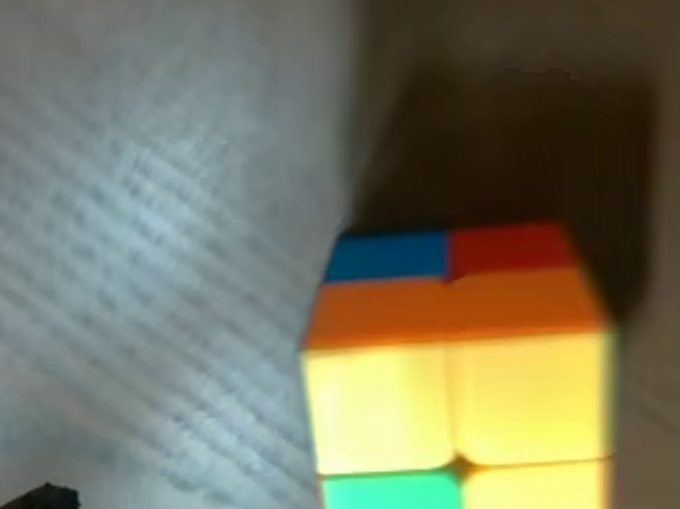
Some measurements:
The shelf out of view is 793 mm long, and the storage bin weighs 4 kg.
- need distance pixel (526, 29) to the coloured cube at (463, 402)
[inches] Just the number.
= 3.0
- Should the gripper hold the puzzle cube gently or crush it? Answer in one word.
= Gently
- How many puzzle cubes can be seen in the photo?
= There is one puzzle cube.
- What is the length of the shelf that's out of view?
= The shelf is 793 mm long.
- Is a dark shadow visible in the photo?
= Yes, a dark shadow is visible.
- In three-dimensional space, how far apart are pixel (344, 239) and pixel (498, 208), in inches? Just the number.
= 1.3
